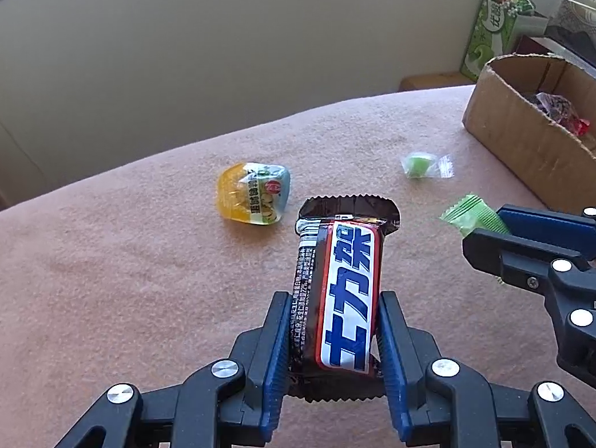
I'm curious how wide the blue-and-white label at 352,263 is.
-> 1.7 centimeters
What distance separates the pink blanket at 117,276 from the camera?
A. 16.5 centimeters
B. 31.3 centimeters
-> A. 16.5 centimeters
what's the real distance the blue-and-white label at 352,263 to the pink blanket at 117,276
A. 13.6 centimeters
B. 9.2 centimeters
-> A. 13.6 centimeters
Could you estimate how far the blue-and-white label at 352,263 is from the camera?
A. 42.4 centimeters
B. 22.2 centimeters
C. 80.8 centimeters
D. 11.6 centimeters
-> D. 11.6 centimeters
